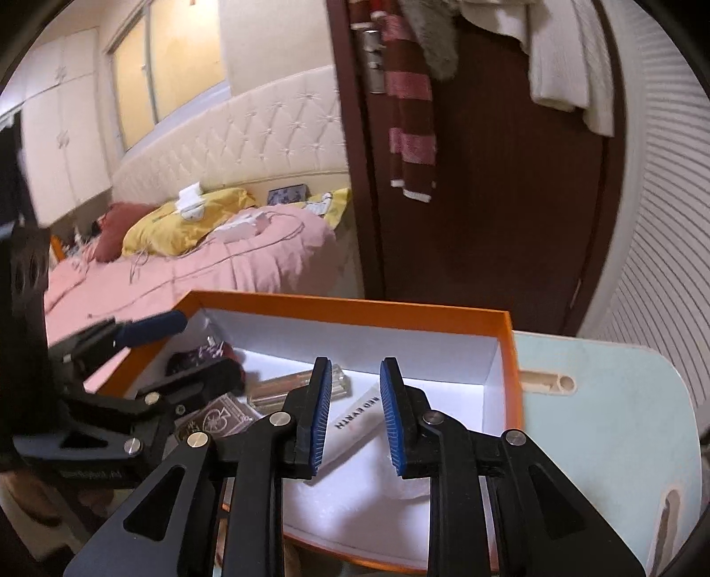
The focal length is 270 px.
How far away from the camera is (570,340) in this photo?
7.26 inches

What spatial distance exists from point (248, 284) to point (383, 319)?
43.2 cm

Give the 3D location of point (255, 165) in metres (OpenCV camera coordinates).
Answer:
(-0.343, -0.468, 0.852)

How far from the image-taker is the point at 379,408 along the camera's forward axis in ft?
0.544

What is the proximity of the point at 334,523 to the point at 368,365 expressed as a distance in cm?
11.4

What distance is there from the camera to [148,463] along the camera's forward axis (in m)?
0.067

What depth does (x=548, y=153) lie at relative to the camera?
492 millimetres

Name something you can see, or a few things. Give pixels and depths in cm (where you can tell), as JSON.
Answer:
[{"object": "white tube", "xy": [356, 421], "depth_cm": 15.4}, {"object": "light blue table", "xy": [613, 400]}]

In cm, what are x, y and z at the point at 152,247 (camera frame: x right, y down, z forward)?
(-71.5, -17.8, 78.0)

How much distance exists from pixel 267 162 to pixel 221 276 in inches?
19.65

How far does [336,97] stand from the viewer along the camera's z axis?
630mm

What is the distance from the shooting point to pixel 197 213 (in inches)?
29.79

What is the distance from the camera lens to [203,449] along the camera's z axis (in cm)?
6.2

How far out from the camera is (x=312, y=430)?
7.8 centimetres

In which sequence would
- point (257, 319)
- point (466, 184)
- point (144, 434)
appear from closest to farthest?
point (144, 434) → point (257, 319) → point (466, 184)

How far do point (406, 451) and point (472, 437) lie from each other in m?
0.022

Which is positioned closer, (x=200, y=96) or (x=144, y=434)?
(x=144, y=434)

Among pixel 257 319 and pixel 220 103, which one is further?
pixel 220 103
